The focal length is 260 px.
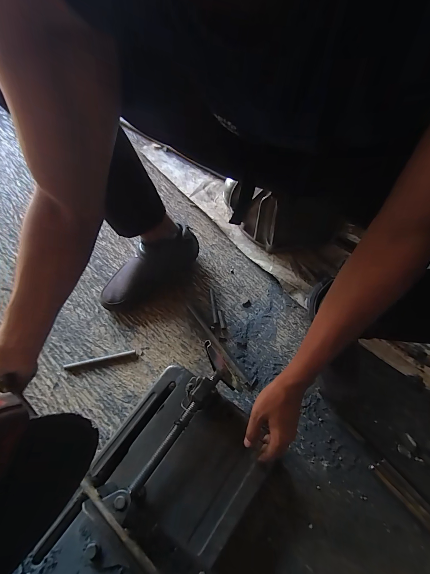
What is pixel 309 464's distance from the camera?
1.478 ft

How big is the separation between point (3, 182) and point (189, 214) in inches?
21.22

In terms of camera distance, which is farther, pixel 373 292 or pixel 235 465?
pixel 235 465

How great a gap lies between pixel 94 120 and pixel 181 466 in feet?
1.58

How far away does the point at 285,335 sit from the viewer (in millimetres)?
584

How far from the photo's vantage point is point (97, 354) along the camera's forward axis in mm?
568

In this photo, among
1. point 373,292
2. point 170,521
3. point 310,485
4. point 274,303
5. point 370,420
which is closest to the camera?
point 373,292

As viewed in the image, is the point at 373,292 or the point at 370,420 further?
the point at 370,420

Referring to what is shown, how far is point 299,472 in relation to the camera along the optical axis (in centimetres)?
44.3

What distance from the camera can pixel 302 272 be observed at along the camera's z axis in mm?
669

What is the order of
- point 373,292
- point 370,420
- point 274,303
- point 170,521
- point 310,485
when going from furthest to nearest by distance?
point 274,303
point 370,420
point 310,485
point 170,521
point 373,292

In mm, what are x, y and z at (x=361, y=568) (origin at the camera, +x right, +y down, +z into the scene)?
(243, 465, 364)

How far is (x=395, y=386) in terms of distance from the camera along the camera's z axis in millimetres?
516

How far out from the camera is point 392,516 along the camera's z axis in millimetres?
398

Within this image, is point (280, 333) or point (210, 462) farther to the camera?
point (280, 333)

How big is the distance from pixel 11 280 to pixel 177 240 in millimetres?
419

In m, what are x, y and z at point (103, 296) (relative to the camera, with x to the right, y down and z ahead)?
(-0.247, 0.028, 0.600)

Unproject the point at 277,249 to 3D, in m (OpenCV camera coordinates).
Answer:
(0.161, -0.087, 0.688)

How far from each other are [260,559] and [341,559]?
0.450 feet

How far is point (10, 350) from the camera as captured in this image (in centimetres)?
39.3

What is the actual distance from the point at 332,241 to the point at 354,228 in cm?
9.3

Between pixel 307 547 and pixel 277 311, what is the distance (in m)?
0.45

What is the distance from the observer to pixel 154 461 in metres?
0.38
